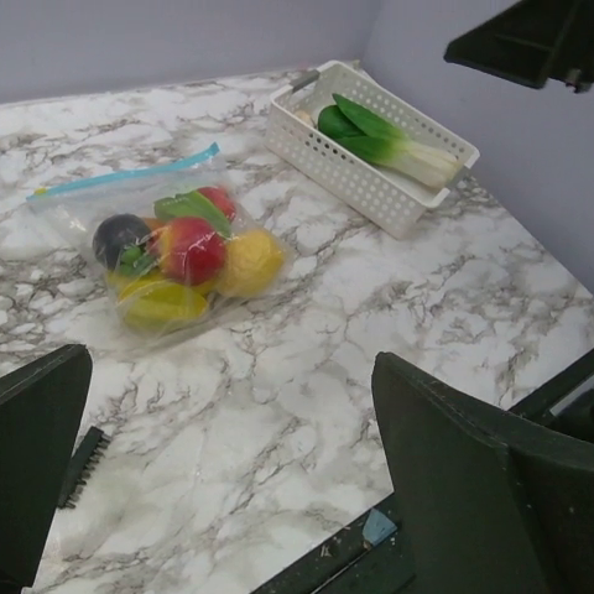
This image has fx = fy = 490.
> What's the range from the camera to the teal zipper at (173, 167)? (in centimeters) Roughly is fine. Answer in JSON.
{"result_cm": 67}
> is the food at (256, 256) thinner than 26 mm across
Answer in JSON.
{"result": false}
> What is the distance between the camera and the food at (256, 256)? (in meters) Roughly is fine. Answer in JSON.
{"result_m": 0.53}
